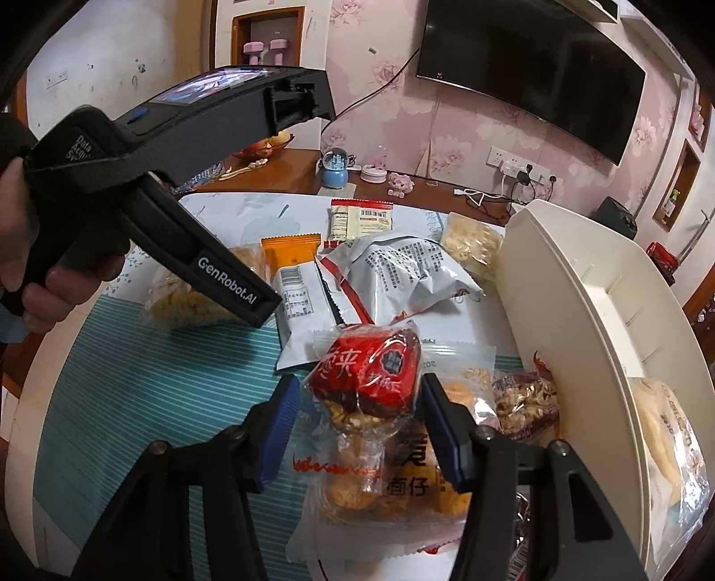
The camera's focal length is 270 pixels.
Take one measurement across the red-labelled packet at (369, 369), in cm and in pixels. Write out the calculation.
Physical size ~ 4.7 cm
Opposite edges: (317, 366), (418, 373)
Apparent size = sqrt((418 - 317)**2 + (373 - 366)**2) = 101 px
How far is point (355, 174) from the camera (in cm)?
104.6
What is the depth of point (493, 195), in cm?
108.2
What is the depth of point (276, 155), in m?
0.85
